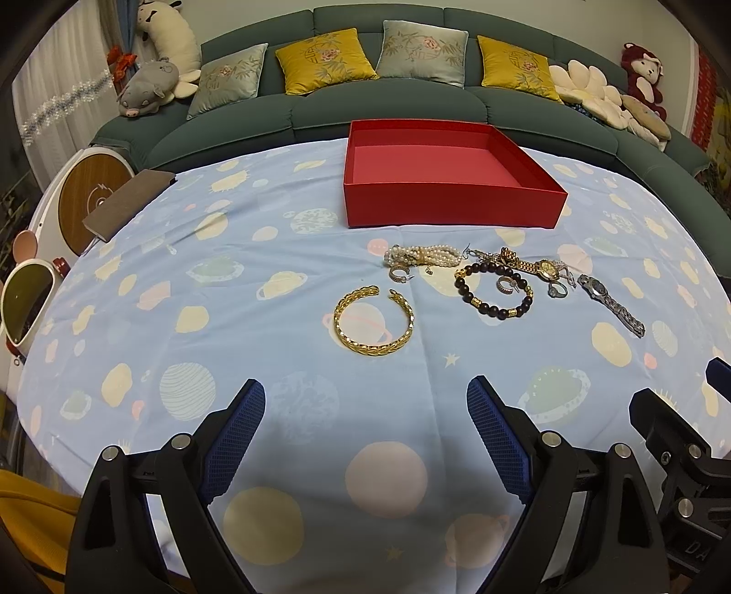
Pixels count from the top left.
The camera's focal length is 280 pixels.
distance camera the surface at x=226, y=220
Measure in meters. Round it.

0.31 meters or so.

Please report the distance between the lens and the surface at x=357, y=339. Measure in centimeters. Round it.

20 centimeters or so.

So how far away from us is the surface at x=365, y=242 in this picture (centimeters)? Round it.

I'd say 26 centimeters.

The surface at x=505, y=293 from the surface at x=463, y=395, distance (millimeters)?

They're about 99 millimeters apart.

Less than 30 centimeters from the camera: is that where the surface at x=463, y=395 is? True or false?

true

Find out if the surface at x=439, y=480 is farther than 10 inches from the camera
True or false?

false

